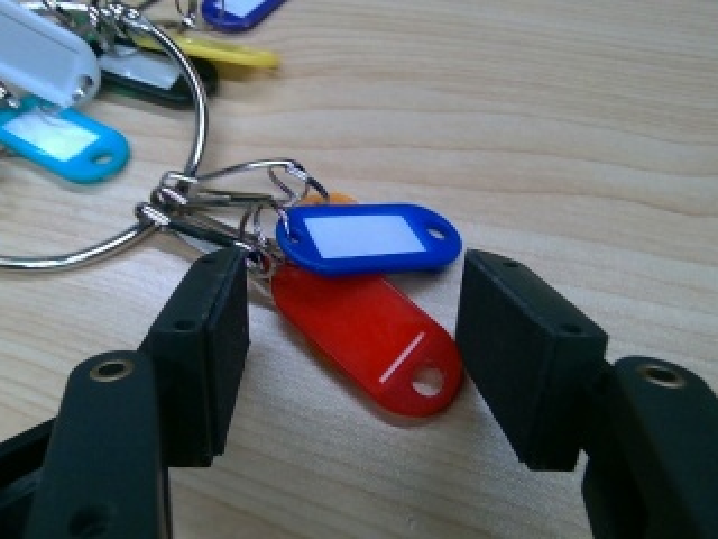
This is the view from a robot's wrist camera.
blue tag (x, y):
<366, 239>
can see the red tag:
yes
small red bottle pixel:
not found
